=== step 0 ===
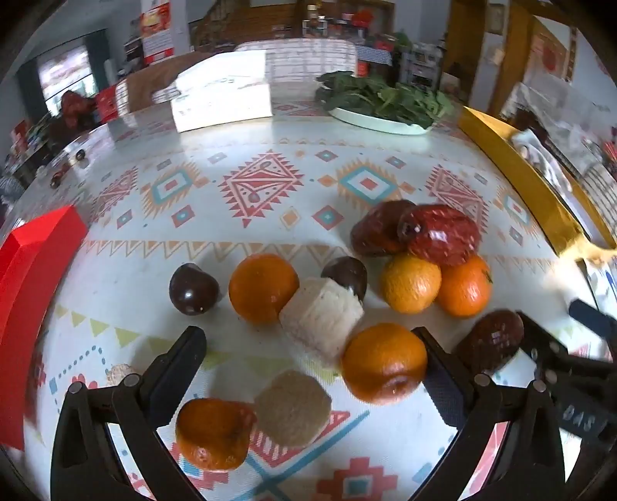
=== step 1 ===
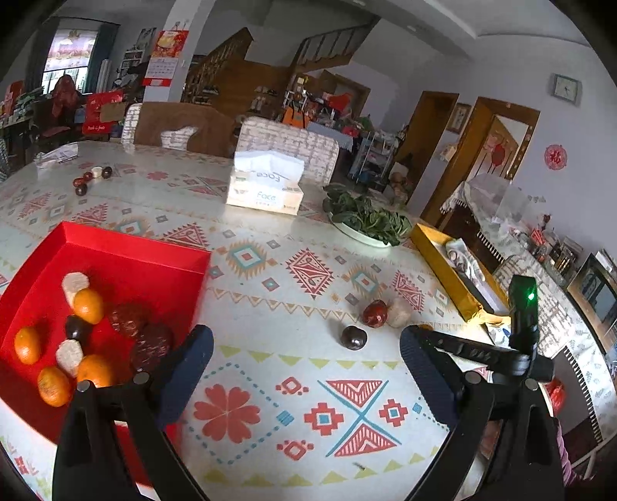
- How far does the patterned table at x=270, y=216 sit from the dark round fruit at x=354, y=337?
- 27.5 cm
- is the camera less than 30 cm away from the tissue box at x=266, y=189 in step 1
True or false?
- false
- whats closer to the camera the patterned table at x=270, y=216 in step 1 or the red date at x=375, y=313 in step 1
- the red date
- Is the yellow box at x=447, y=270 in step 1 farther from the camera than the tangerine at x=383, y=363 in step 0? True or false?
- true
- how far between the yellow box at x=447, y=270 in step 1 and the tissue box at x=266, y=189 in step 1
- 39.9 cm
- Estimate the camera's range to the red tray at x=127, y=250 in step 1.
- 22.1 cm
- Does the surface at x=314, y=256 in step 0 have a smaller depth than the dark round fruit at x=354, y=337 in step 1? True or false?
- true
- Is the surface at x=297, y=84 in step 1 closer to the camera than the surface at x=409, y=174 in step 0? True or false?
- false
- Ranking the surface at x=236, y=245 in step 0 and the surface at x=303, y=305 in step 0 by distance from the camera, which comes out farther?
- the surface at x=236, y=245 in step 0
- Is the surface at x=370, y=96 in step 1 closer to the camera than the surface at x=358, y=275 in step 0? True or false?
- false
